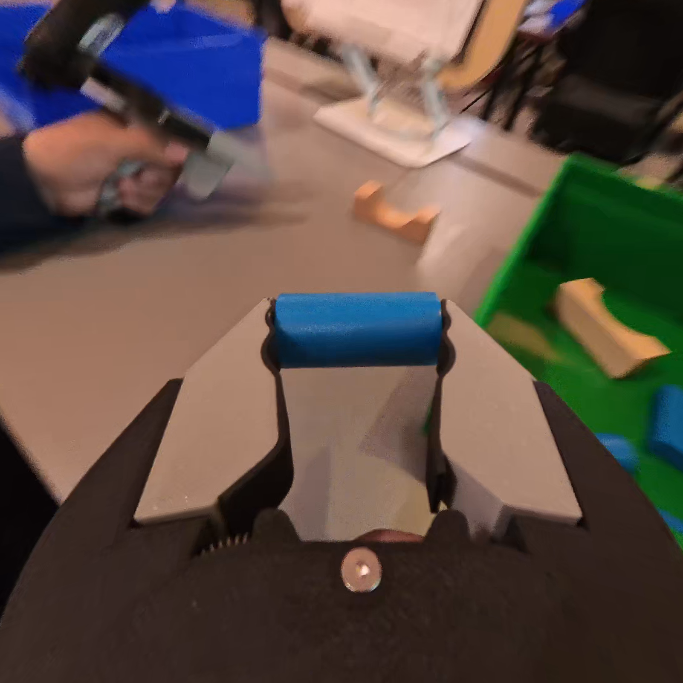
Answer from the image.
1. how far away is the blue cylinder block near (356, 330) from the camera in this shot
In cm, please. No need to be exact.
12 cm
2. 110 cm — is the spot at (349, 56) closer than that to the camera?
yes
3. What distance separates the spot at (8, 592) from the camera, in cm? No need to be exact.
30 cm
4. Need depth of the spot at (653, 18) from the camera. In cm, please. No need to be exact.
117 cm
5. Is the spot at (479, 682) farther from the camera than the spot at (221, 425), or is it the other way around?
the spot at (221, 425)
